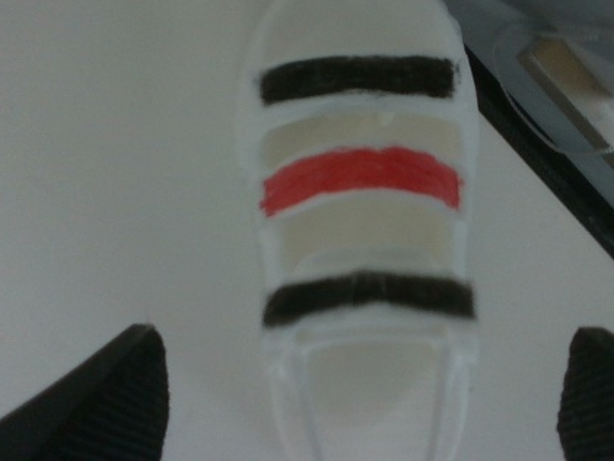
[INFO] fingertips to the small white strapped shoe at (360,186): 7 centimetres
